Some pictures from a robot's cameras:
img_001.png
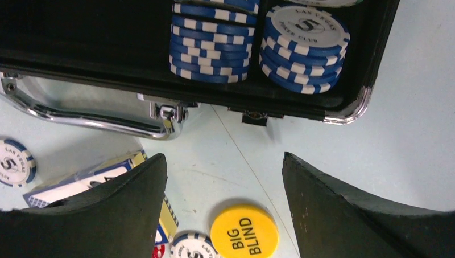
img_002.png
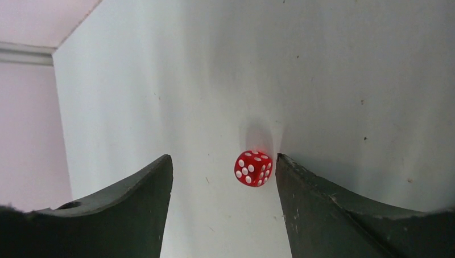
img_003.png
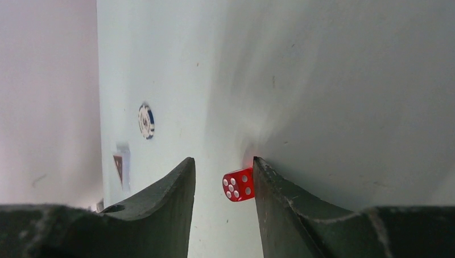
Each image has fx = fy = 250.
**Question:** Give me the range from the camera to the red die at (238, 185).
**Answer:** I'd say 147 millimetres.

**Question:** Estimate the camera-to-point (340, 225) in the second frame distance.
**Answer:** 66 millimetres.

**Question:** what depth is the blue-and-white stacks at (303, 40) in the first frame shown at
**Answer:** Close to 105 millimetres.

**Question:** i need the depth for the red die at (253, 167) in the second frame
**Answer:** 147 millimetres or so.

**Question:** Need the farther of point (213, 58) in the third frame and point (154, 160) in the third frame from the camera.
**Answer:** Point (154, 160) in the third frame, by depth.

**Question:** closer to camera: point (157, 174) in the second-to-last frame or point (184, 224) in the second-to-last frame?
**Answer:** Point (157, 174) in the second-to-last frame sits closer.

